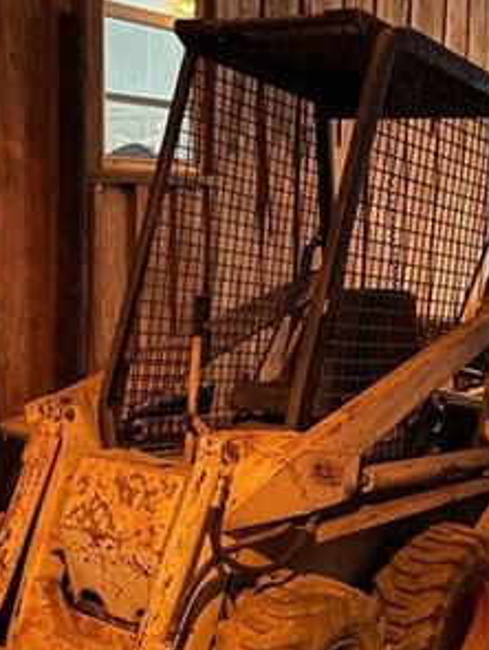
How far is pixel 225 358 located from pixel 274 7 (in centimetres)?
279

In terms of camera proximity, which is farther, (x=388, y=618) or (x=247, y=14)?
(x=247, y=14)

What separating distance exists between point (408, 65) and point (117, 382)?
141cm

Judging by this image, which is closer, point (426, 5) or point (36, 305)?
point (36, 305)

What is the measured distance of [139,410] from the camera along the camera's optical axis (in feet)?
11.7

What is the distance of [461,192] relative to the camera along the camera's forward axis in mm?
4063

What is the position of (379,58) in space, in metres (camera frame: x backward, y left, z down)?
(-3.01, -0.40, -0.79)

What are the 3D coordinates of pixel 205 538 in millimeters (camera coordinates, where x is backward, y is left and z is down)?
(-2666, 102, 568)

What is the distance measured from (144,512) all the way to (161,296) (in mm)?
2867

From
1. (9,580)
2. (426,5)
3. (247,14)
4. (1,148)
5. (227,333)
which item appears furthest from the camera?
(426,5)

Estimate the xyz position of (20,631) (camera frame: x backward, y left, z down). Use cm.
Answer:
(-288, 64, 88)

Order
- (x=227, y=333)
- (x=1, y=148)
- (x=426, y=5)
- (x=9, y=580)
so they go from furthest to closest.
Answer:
1. (x=426, y=5)
2. (x=1, y=148)
3. (x=227, y=333)
4. (x=9, y=580)

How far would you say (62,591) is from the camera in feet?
9.68

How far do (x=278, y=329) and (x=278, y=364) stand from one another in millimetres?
370

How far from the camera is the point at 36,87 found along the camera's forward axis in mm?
4931

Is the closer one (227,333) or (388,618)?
(388,618)

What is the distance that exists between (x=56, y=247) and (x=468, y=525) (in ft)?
7.98

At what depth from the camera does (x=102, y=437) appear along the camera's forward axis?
3286 mm

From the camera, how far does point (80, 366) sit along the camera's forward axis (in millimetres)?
5186

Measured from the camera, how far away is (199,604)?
8.71 feet

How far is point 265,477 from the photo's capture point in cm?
270

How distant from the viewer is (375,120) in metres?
3.01

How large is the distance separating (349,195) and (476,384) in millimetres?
1822
